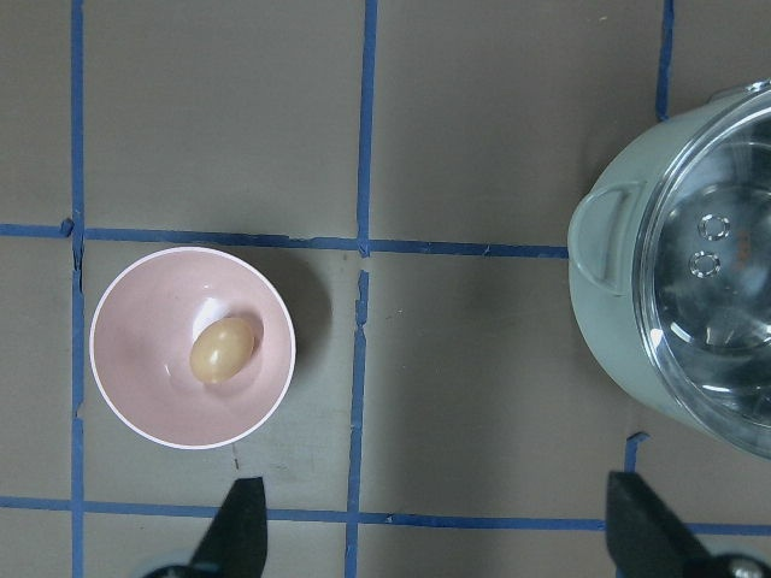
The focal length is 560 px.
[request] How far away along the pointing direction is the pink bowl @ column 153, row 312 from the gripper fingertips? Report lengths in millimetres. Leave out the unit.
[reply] 296
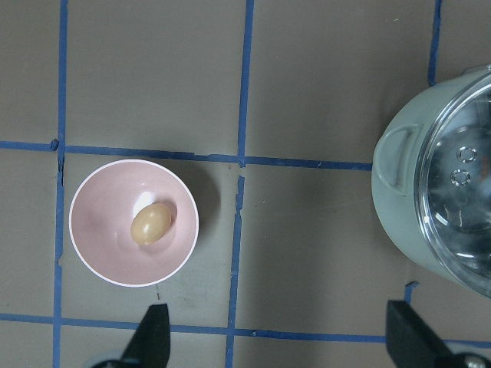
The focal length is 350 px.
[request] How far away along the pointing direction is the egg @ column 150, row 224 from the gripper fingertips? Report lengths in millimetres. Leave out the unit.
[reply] 279
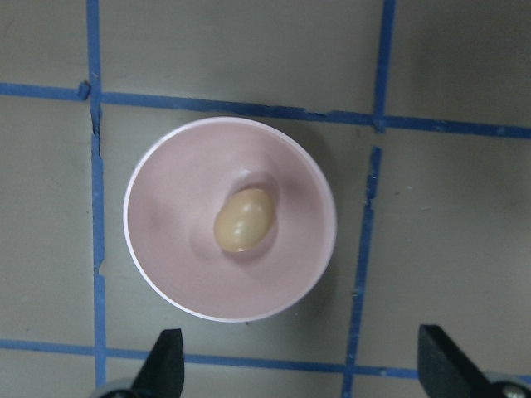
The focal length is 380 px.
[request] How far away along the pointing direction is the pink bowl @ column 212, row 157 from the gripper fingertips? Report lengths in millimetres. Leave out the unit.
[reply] 164
